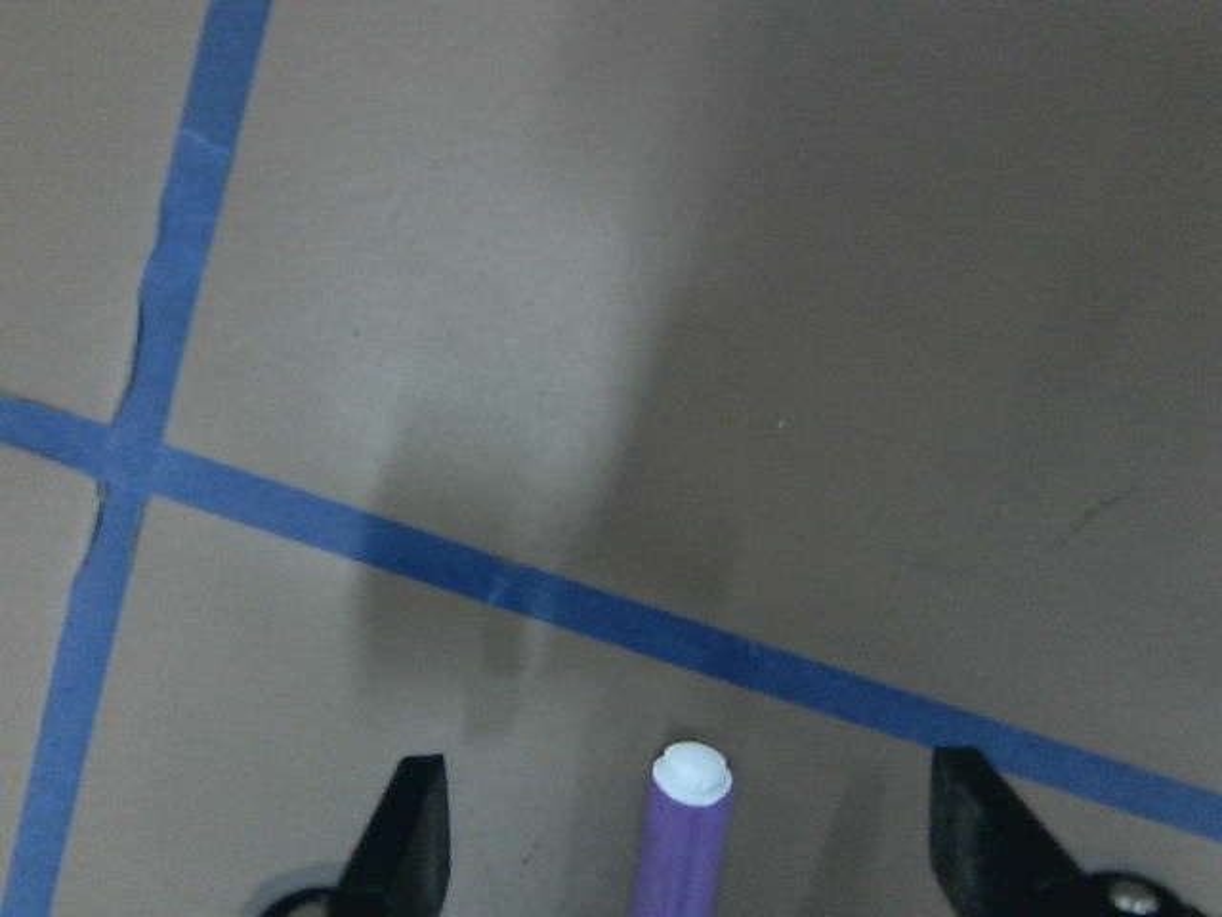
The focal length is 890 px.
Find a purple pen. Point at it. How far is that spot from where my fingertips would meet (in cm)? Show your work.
Where the fingertips would meet: at (684, 779), depth ≈ 16.0 cm
Purple pen: at (690, 791), depth ≈ 16.5 cm
Forward = object depth - fingertip depth = 16.5 - 16.0 = 0.5 cm
Right of the fingertips ≈ 0.1 cm
Down from the fingertips ≈ 0.4 cm
Distance = √(forward² + right² + down²) = √(0.5² + 0.1² + 0.4²) = 0.6 cm
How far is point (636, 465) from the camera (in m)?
0.163
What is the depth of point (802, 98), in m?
0.148
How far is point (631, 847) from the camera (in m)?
0.182
